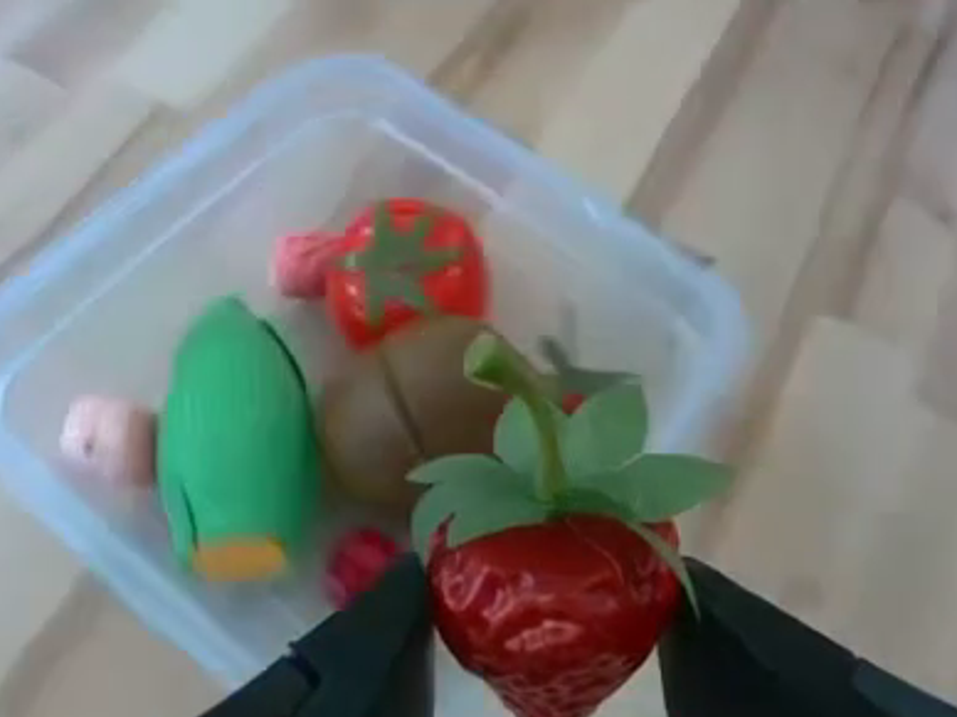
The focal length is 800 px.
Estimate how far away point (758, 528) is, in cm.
29.5
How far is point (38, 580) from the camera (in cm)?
26.9
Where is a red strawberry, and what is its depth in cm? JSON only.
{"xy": [361, 555], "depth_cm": 24.4}
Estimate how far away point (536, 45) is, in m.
0.403
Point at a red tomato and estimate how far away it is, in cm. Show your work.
Location: (405, 262)
Opposite edges: (326, 287), (480, 246)
Apparent size = √((480 − 326)² + (287 − 246)²) = 159 px
True size ≈ 5.5 cm
Depth = focal length × true size / apparent size = 800 × 5.5 / 159 = 27.7 cm
